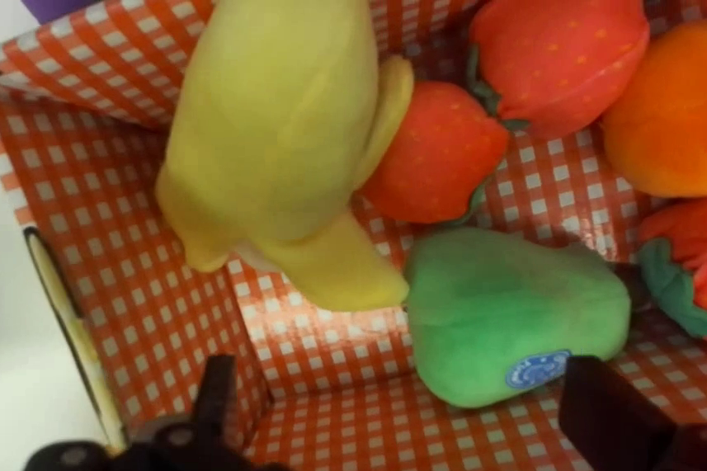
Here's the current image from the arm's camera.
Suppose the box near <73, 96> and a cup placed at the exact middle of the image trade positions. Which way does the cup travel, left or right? Left.
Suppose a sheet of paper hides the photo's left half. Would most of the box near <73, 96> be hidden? Yes.
